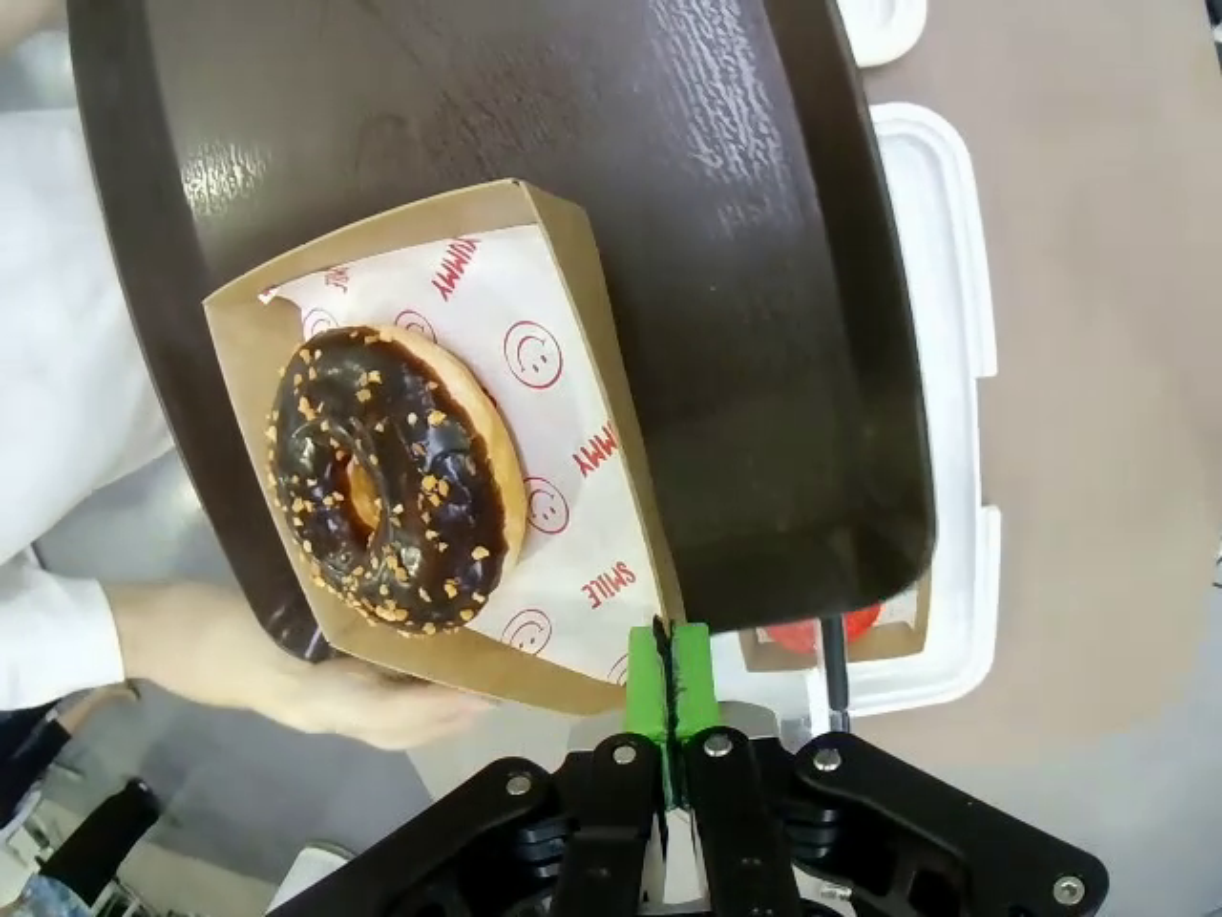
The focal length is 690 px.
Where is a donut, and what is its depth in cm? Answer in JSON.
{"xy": [396, 472], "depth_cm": 16.0}
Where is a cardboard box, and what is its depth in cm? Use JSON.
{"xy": [256, 335], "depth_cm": 19.9}
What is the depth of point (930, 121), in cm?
34.7
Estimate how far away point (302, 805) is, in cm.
239.2
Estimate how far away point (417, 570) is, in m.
0.169
